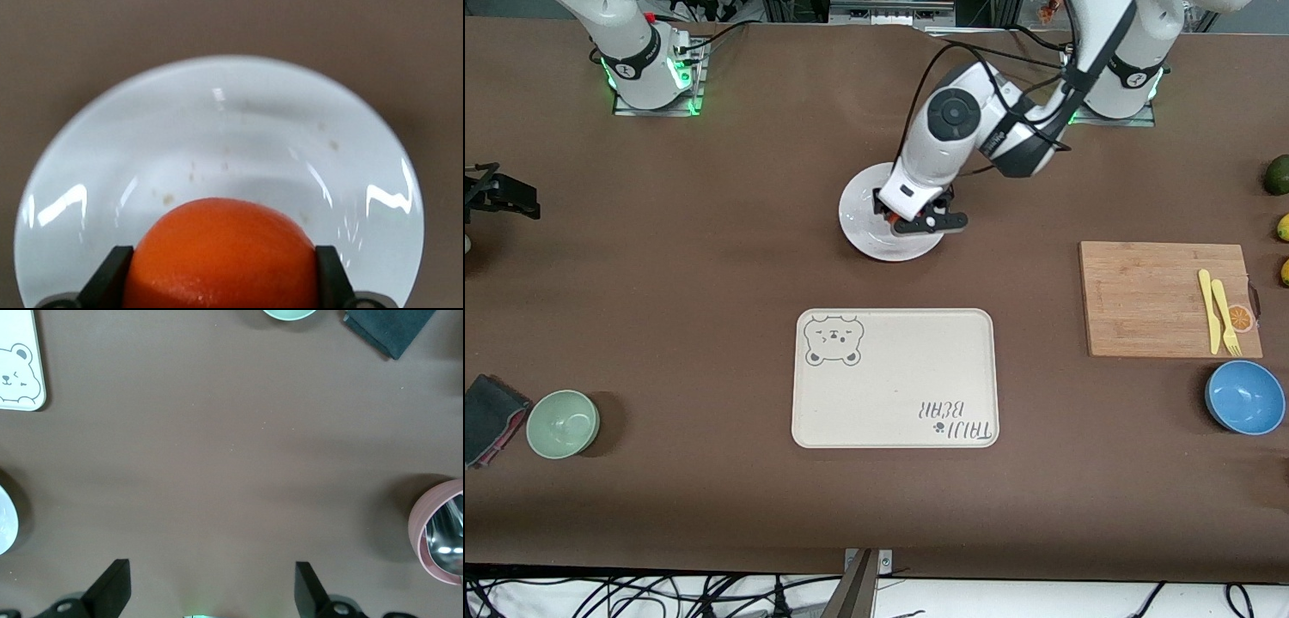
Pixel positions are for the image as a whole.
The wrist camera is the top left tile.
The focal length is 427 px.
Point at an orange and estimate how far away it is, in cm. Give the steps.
Pixel: (221, 269)
Edge pixels: (126, 280), (317, 280)
Size in pixels = 317 − 126 = 191 px
Actual size ≈ 6.1 cm
Depth = focal length × actual size / size in pixels = 427 × 6.1 / 191 = 13.6 cm
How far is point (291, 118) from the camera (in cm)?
24.2
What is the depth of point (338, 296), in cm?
12.0
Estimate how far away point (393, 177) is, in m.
0.23
